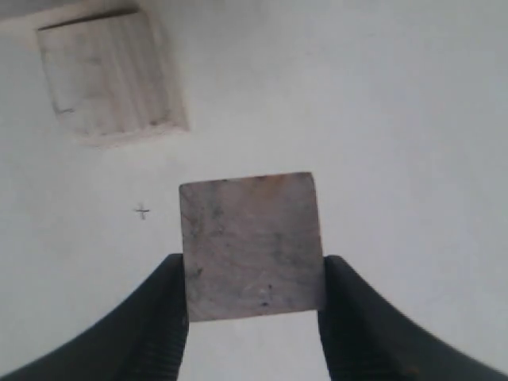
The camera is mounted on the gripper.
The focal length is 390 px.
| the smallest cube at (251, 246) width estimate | 0.03 metres |
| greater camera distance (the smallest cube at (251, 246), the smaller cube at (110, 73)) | the smaller cube |
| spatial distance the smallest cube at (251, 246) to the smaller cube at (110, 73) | 0.10 metres |
